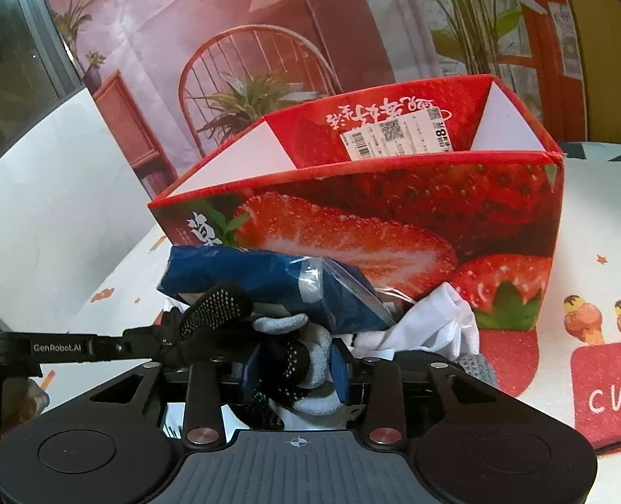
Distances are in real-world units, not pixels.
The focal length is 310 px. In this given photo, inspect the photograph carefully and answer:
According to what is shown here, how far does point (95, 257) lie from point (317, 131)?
1093 mm

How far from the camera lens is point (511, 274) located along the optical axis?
0.499 ft

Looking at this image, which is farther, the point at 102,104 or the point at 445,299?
the point at 102,104

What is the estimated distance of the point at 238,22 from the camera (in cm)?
51.0

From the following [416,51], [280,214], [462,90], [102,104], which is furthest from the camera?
[102,104]

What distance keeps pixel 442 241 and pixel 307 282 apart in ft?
0.254

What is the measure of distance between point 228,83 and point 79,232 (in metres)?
0.848

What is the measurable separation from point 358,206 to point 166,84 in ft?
2.460

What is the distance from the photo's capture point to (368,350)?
18.8cm

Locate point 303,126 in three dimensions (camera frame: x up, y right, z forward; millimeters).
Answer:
(168, -8, 389)

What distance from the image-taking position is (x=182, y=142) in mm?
772

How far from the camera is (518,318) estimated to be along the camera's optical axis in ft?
0.560

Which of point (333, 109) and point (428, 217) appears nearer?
point (428, 217)

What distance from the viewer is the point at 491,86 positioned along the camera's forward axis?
25.5cm

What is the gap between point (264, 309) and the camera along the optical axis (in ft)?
0.510

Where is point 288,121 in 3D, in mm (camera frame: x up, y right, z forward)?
(176, -28, 392)

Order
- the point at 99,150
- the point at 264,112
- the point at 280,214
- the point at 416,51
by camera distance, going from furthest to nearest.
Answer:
the point at 99,150 → the point at 264,112 → the point at 416,51 → the point at 280,214

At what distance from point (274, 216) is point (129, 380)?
0.143 metres

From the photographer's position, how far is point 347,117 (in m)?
0.358

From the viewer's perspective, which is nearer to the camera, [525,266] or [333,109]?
[525,266]

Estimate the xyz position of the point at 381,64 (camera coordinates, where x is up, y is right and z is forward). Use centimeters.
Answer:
(36.0, 13.7, 50.2)

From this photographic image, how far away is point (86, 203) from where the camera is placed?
37.89 inches

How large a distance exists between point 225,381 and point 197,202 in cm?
16.8
